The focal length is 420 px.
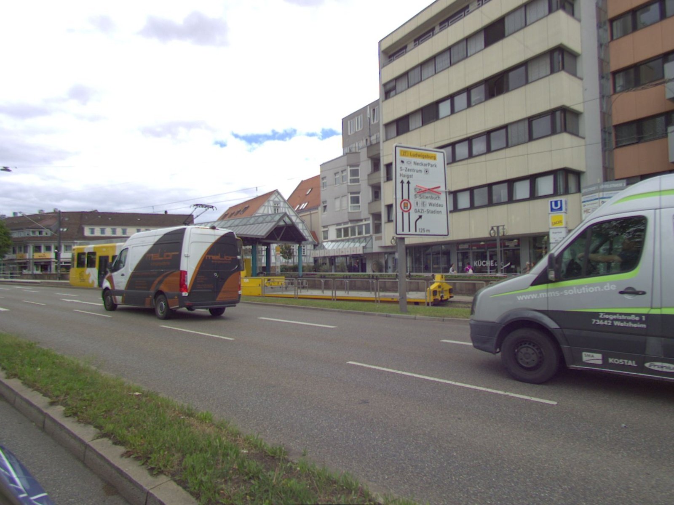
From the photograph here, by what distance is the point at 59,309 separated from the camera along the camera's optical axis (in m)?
14.9

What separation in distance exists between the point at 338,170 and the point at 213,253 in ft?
127

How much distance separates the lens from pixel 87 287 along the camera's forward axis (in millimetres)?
31675

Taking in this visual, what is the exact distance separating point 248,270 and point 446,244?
1094 inches

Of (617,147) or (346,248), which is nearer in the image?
(617,147)

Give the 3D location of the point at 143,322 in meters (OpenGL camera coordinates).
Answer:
(-5.24, -1.85, -11.40)

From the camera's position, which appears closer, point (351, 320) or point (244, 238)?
point (244, 238)

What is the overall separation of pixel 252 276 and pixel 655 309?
9289 millimetres

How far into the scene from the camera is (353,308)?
15.1 meters

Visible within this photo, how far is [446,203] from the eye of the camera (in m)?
14.3

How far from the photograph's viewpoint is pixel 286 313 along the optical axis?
1469cm

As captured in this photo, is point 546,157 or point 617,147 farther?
point 617,147

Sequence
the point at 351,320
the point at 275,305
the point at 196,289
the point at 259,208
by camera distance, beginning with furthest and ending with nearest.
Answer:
the point at 259,208
the point at 275,305
the point at 351,320
the point at 196,289

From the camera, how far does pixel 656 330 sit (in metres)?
4.60

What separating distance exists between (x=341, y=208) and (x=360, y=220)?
3.95 metres

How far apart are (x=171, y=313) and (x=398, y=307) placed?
8.15 m

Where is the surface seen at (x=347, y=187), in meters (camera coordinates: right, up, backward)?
(1.18, 6.85, -45.07)

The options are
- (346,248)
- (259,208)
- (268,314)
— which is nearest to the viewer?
(268,314)

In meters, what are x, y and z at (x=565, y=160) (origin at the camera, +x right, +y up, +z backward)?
(14.12, 5.52, -25.92)

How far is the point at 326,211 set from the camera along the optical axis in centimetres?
5014

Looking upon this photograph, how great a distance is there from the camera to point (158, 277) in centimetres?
1194

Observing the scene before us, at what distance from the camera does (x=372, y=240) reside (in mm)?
43031

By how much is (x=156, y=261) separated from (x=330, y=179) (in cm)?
3881
